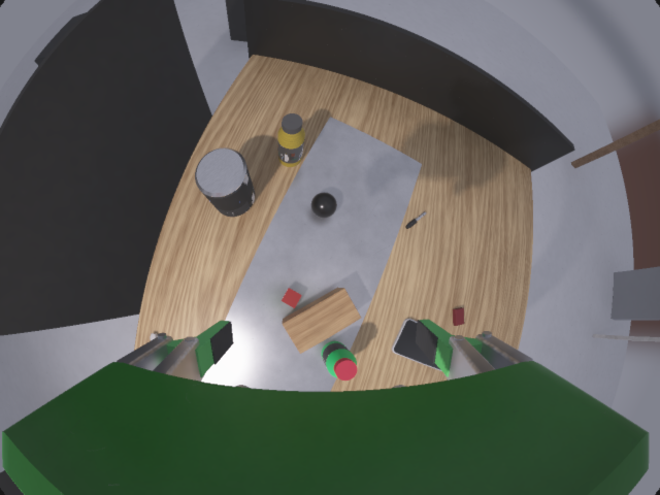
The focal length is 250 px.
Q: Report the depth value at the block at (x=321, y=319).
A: 35.2 cm
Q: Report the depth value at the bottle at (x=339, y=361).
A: 31.7 cm
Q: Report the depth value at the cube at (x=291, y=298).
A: 37.9 cm
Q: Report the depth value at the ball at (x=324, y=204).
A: 39.0 cm
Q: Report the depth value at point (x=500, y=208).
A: 50.9 cm
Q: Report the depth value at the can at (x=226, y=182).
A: 30.3 cm
